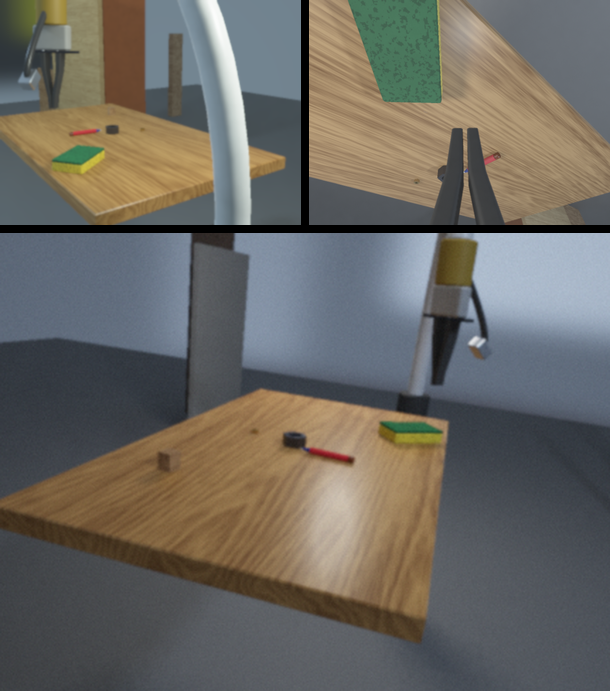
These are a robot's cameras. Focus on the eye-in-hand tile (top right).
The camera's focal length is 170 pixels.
fingers to the nut located at x=417, y=181 forward along the gripper's pointing direction (centimetres) = 11
forward gap from the jaw tips along the tool axis to the marker located at x=489, y=159 (centimetres) = 11
the sponge located at x=402, y=47 horizontal offset from tool tip (centimetres) = left by 6
